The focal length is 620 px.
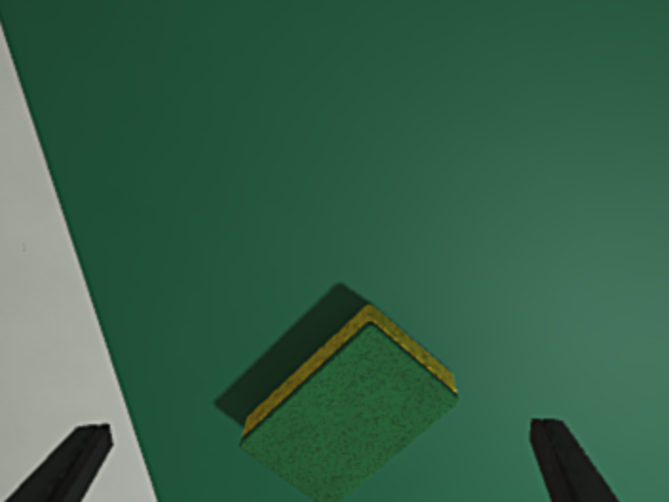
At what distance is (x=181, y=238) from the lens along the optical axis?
1.063 ft

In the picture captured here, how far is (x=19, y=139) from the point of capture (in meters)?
0.310

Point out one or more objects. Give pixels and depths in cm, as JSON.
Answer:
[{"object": "sponge", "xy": [348, 409], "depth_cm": 32.8}]

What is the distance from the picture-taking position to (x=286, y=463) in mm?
343

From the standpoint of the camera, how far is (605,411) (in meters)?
0.352

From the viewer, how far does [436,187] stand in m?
0.307

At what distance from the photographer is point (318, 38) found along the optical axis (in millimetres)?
284

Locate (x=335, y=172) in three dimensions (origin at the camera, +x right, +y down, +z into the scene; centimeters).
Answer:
(0.1, -3.9, 30.7)

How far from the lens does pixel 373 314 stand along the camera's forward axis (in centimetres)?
32.1

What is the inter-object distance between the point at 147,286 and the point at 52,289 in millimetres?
50

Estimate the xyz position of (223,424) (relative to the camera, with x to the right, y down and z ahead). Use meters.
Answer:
(-0.063, 0.101, 0.366)

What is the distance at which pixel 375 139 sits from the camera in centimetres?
30.0
